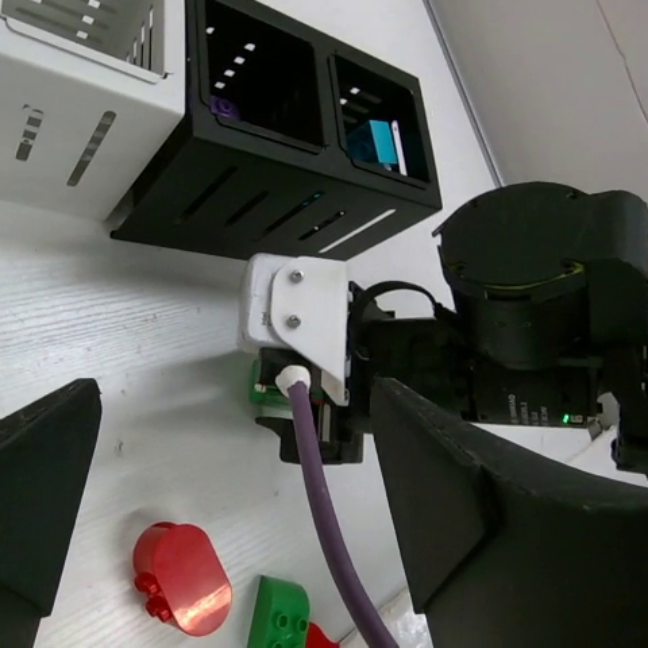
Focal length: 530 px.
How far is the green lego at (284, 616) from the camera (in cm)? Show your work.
True size ≈ 3.6 cm
Endpoints: (254, 611), (308, 621)
Size in the image = √((308 - 254)² + (621 - 611)²) = 55 px
Depth = focal length · true size / size in the image = 530 · 3.6 / 55 = 34.7 cm
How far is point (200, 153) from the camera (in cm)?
27.1
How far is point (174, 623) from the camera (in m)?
0.292
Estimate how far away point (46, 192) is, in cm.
32.2
